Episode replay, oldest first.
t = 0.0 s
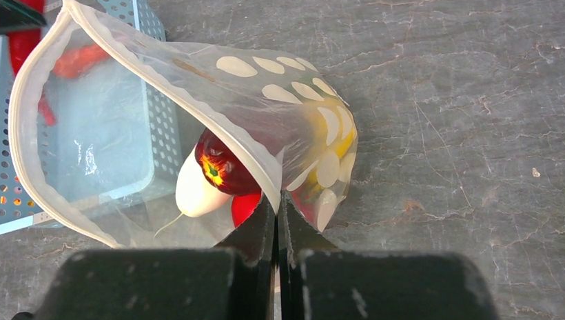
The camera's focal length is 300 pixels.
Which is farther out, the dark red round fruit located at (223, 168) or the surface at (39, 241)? the surface at (39, 241)
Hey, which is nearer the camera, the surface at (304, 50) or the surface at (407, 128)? the surface at (407, 128)
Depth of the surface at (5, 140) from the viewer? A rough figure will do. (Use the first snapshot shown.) 359 mm
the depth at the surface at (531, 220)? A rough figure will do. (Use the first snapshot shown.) 286 mm
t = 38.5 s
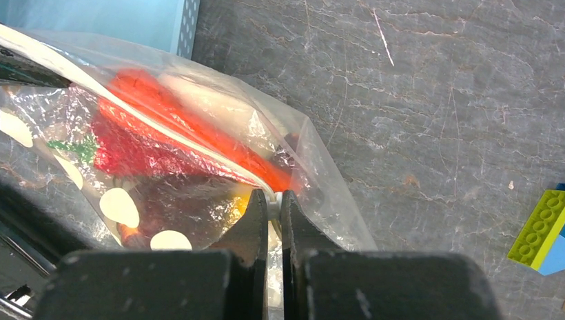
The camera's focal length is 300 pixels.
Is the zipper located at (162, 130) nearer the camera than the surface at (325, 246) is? no
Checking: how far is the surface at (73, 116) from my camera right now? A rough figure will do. 165 mm
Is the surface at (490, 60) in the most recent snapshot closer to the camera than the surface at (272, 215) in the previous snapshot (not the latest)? no
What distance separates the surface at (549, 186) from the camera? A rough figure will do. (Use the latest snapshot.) 354 mm
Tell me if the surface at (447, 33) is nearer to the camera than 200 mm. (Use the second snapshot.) no
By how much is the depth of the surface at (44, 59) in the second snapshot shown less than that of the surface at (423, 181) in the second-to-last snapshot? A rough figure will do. 177 mm
